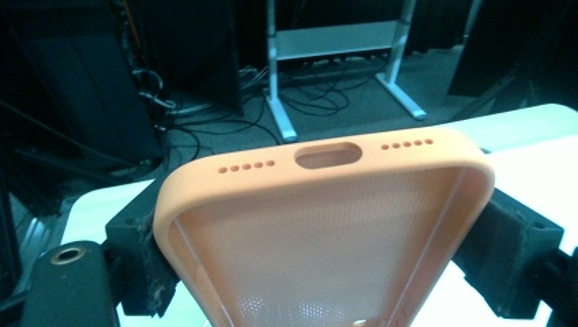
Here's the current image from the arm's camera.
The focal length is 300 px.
Find the depth of the surface at (111, 94). Roughly is fine.
About 108 centimetres from the camera.

Find the depth of the surface at (556, 244). Roughly is fine.
About 6 centimetres from the camera.

Find the depth of the surface at (157, 37). Roughly is fine.
About 148 centimetres from the camera.

Find the depth of the orange phone case seen at (327, 225). Roughly is fine.
About 8 centimetres from the camera.

Find the depth of the surface at (505, 61). Roughly is fine.
About 140 centimetres from the camera.

